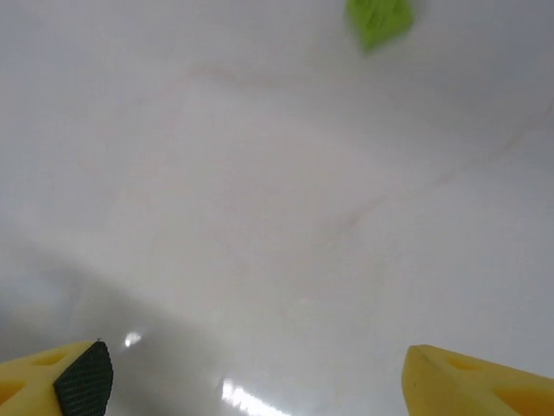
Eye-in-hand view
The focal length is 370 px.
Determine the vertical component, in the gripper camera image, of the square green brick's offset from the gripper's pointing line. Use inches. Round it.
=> up 3 inches
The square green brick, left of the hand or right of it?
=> right
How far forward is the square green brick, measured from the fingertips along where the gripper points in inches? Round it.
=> 7 inches
